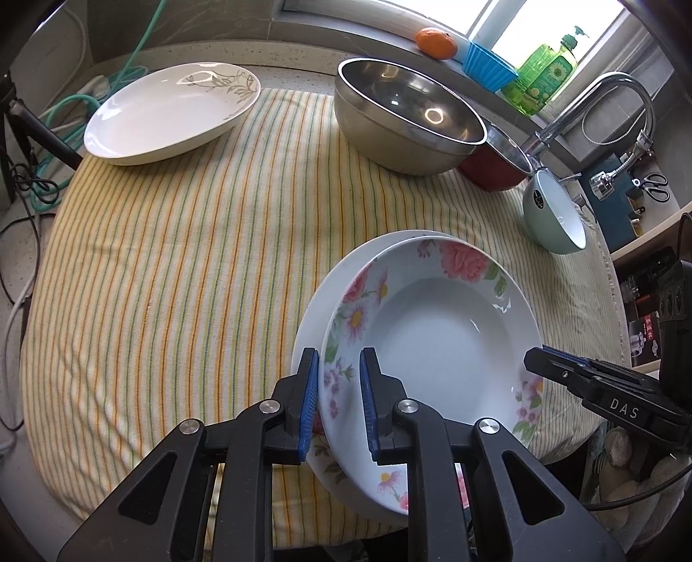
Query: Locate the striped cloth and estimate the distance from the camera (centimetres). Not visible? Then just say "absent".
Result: (182,277), 14.8 centimeters
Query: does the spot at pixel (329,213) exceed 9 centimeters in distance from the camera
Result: Yes.
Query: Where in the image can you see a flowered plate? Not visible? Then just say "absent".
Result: (437,342)
